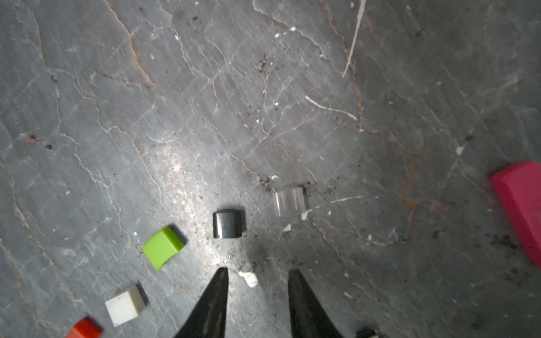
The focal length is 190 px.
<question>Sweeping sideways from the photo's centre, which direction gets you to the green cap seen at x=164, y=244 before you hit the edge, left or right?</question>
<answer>left</answer>
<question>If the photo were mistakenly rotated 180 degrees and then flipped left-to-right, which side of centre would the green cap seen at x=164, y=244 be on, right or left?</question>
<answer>left</answer>
